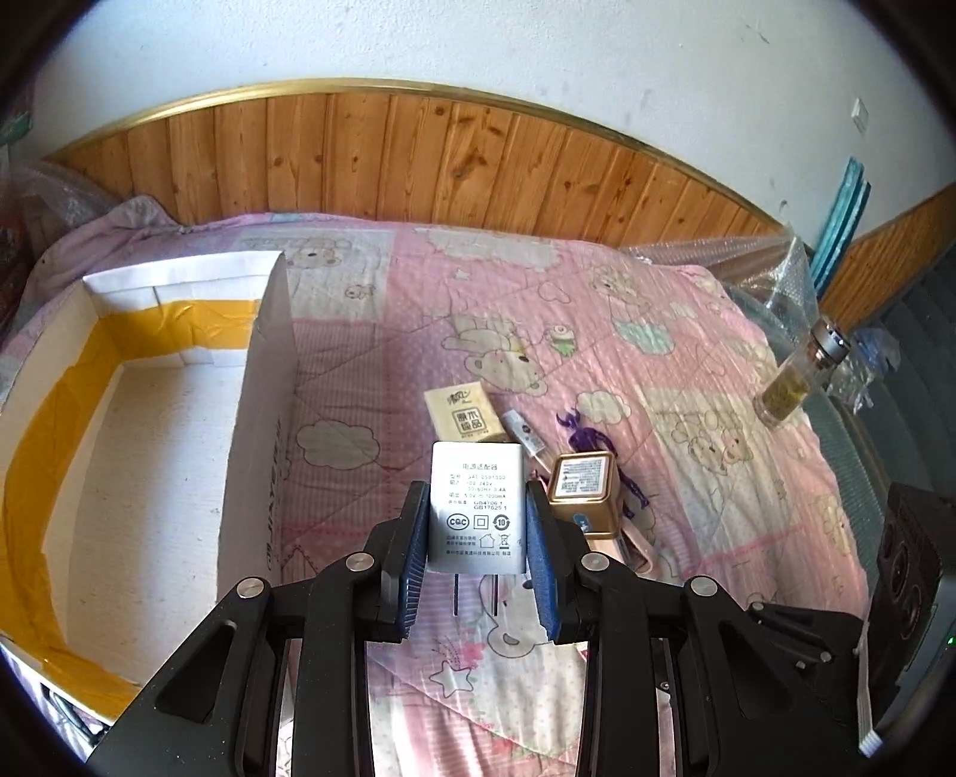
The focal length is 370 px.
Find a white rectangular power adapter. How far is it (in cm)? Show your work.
Location: (477, 507)
Edge pixels: (430, 507), (525, 509)
Size in the image = √((525 - 430)² + (509 - 507)²) = 95 px
True size ≈ 2.9 cm
Depth = focal length · true size / size in the image = 370 · 2.9 / 95 = 11.3 cm
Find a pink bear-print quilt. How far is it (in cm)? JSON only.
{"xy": [688, 419], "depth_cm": 39.0}
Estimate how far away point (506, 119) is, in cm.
43.7
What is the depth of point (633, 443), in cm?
34.7
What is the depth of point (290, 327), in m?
0.275
